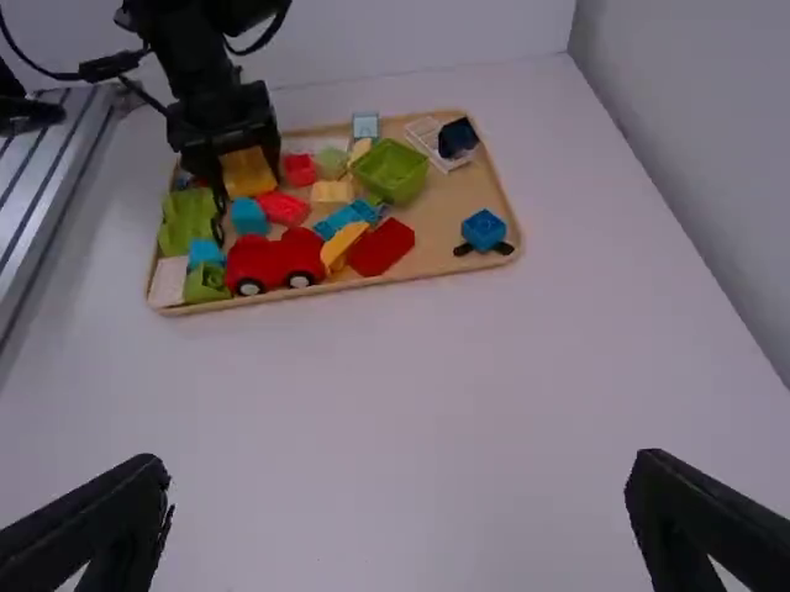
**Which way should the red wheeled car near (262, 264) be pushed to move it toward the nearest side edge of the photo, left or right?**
Left

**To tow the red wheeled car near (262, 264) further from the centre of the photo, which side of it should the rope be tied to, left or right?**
Left

